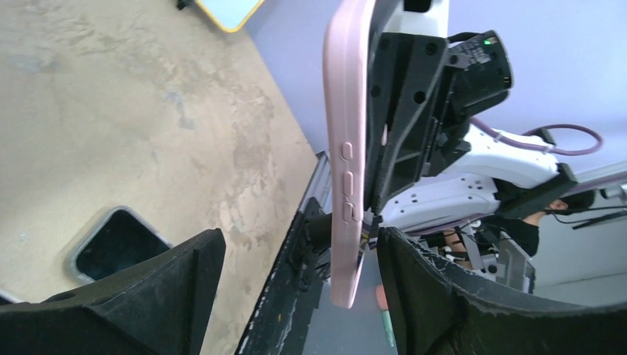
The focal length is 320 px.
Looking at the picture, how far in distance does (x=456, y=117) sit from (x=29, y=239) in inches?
14.86

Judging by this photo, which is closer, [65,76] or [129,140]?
[65,76]

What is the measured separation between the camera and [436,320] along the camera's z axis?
0.081 m

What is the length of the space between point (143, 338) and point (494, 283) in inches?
3.58

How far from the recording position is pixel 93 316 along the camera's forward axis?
2.39 inches

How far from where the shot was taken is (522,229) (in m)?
1.512

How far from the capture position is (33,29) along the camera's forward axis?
0.291 metres

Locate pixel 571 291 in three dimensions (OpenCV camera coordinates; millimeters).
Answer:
(2331, 1018, 2896)

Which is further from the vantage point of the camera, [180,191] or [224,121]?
[224,121]

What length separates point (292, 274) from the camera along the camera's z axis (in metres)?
0.528

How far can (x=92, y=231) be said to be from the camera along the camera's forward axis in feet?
0.887

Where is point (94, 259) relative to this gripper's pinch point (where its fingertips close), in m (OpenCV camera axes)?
(-0.180, 0.041, 0.115)

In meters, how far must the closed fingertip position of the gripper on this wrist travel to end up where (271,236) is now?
0.387

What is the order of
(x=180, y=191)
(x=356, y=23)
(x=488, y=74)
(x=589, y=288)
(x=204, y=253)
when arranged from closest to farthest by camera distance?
(x=356, y=23), (x=204, y=253), (x=488, y=74), (x=180, y=191), (x=589, y=288)

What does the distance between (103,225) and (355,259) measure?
24.8 centimetres

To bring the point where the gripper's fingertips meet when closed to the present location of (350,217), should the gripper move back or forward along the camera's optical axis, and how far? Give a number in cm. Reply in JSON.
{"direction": "back", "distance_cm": 2.0}

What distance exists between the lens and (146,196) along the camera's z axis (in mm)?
338

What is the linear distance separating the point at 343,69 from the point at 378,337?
31.16 inches

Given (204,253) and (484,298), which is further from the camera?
(204,253)

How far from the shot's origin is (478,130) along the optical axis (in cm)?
39.3

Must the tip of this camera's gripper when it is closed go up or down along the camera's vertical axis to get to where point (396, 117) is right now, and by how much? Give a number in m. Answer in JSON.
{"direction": "up", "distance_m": 0.063}

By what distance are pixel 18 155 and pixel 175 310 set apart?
253mm

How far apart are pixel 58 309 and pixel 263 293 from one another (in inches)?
16.87

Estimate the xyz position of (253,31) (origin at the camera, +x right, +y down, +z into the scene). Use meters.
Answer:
(-0.147, -0.340, 0.722)

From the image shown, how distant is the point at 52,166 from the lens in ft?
0.876

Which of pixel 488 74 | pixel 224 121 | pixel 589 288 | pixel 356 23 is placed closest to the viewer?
pixel 356 23

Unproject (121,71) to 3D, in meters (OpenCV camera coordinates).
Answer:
(-0.227, -0.126, 0.362)
